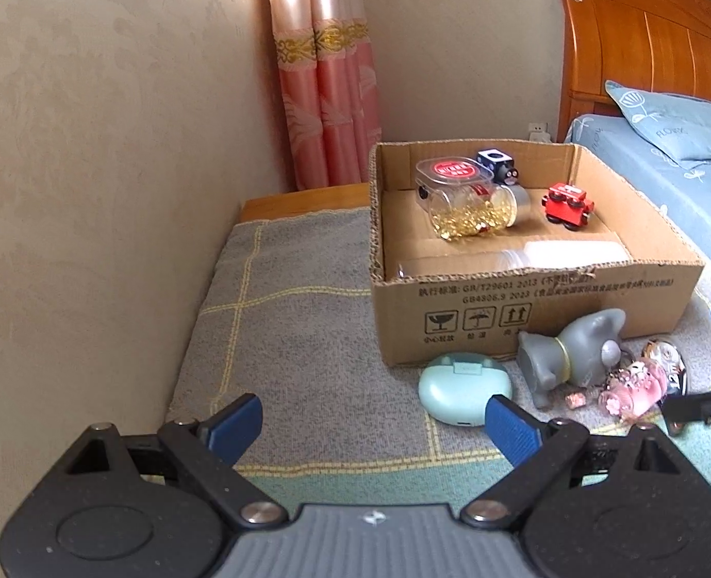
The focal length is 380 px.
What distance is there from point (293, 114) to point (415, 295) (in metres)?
0.586

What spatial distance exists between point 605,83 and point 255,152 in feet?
4.007

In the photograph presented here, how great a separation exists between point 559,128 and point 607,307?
131.3cm

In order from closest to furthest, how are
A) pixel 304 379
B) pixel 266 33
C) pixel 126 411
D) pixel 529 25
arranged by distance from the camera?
pixel 126 411 → pixel 304 379 → pixel 266 33 → pixel 529 25

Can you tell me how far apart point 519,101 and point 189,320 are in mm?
1414

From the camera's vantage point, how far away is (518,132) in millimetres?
1329

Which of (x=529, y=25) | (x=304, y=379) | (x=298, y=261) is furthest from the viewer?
(x=529, y=25)

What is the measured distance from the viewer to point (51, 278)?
157 mm

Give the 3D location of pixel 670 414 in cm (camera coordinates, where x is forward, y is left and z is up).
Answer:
(14.3, -16.4, -6.4)

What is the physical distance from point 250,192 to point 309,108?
236mm

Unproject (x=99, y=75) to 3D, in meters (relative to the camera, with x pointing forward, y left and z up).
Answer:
(0.188, 0.175, 0.147)

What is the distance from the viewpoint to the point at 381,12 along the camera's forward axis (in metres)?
1.052

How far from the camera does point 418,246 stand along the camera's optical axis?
33.1 centimetres

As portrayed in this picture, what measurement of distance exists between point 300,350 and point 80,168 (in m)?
0.201

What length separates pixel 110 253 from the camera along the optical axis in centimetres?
21.5

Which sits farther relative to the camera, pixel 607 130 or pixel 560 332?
pixel 607 130

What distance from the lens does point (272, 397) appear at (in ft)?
0.829

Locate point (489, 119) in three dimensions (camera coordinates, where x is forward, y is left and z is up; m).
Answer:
(1.301, -0.501, 0.653)

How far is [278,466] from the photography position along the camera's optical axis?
0.704ft

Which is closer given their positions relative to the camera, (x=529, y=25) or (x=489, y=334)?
(x=489, y=334)

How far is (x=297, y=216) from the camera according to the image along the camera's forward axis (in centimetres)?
44.2

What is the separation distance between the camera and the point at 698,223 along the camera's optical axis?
58.3 centimetres

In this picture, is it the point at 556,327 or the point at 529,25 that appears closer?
the point at 556,327
